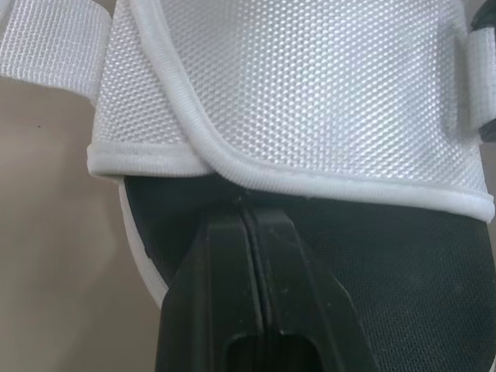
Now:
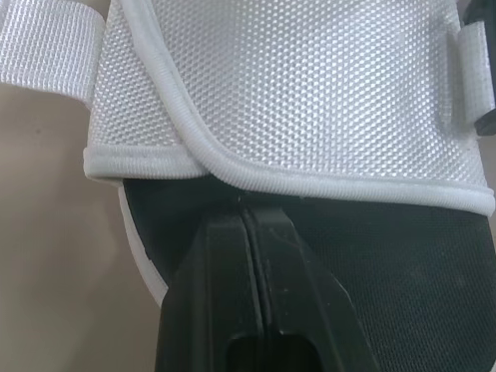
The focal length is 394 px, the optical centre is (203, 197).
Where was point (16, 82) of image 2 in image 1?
[22, 76]
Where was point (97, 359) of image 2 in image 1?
[97, 357]
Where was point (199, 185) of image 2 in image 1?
[200, 184]
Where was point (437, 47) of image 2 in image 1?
[444, 51]
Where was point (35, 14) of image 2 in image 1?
[42, 8]
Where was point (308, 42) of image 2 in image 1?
[314, 47]
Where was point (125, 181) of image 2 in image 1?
[126, 178]
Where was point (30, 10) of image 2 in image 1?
[37, 4]
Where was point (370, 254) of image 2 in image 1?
[370, 260]
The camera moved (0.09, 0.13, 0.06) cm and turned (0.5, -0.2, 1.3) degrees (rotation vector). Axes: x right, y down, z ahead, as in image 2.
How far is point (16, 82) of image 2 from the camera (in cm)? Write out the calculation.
In image 1: (22, 76)
Lens distortion: small
Without the rotation = (22, 76) rotated by (-0.5, 0.2, -1.3) degrees = (21, 84)
Disparity in x = 21 - 16 = 5 px, too small to triangulate
Depth ~ 9.8 cm
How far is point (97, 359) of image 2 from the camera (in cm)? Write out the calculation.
In image 1: (97, 357)
Lens distortion: small
Without the rotation = (97, 357) rotated by (-0.5, 0.2, -1.3) degrees = (102, 363)
Disparity in x = 102 - 97 = 5 px, too small to triangulate
Depth ~ 9.6 cm
